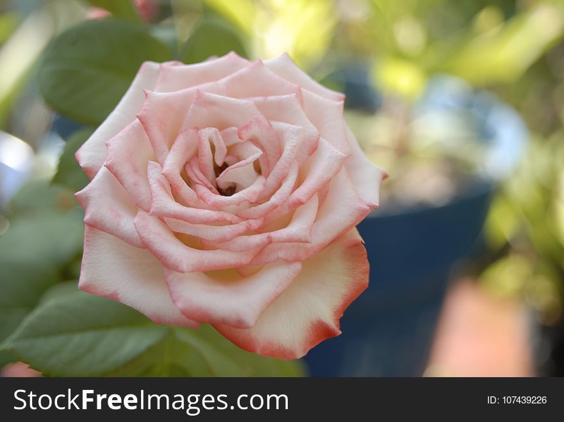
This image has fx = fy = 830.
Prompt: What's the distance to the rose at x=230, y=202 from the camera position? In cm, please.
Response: 24.1 cm

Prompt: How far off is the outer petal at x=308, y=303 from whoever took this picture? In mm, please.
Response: 248 mm

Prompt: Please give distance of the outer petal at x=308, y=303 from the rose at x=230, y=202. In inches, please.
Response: 1.5 in

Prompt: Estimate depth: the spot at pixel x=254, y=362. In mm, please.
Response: 318 mm

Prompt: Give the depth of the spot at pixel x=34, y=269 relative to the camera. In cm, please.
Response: 36.1 cm

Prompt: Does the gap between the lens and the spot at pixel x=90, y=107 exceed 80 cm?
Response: no

